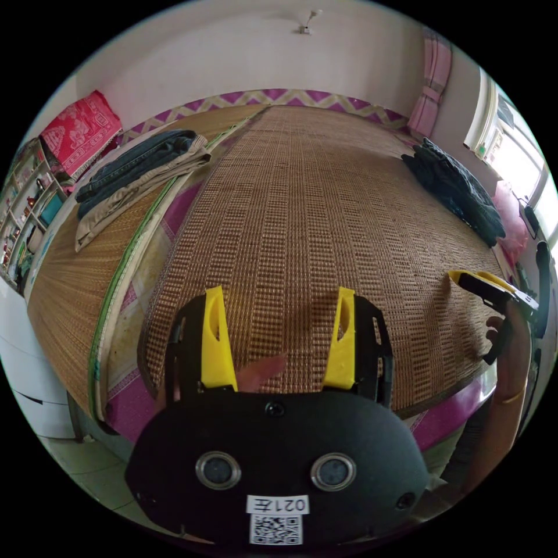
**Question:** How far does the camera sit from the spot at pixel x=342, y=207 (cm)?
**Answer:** About 28.0 centimetres.

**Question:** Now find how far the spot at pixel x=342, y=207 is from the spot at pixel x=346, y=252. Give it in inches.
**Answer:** 4.3 inches

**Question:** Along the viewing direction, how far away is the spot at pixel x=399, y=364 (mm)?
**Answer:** 163 millimetres from the camera.

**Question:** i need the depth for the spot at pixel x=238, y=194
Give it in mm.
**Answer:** Roughly 287 millimetres.

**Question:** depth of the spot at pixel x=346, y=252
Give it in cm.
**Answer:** 23.4 centimetres, roughly.

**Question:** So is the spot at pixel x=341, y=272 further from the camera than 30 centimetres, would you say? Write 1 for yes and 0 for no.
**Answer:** 0

